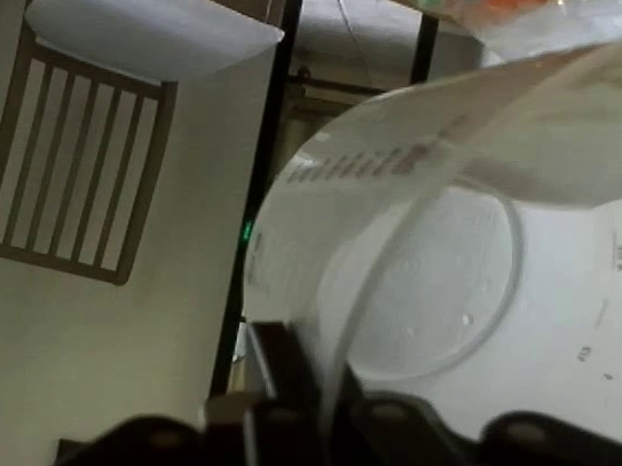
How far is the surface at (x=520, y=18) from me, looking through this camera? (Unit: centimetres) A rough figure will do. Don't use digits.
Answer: fifty-four centimetres
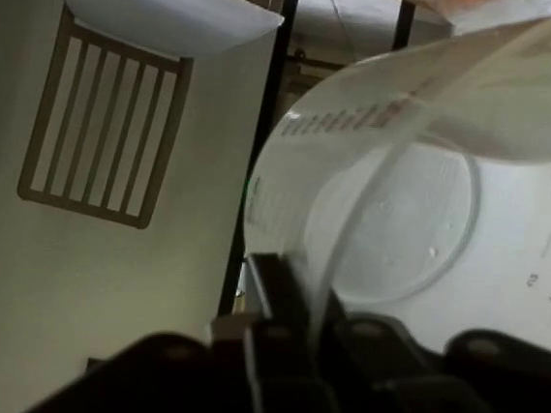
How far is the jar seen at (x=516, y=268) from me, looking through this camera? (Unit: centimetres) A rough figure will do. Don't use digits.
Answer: twenty-one centimetres
